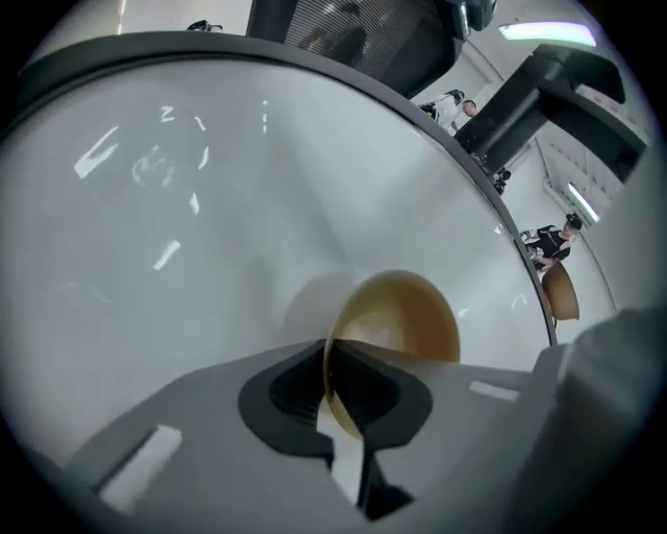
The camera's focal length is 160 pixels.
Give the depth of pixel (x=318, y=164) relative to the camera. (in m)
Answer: The depth is 0.102 m.
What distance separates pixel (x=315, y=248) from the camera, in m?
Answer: Depth: 0.115 m.
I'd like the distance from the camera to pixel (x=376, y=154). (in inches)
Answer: Somewhere near 4.4 in.
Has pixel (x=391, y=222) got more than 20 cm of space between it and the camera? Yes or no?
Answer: No.
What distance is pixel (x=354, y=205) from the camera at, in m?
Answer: Around 0.117 m.
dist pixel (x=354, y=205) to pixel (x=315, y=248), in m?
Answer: They're about 0.045 m apart.
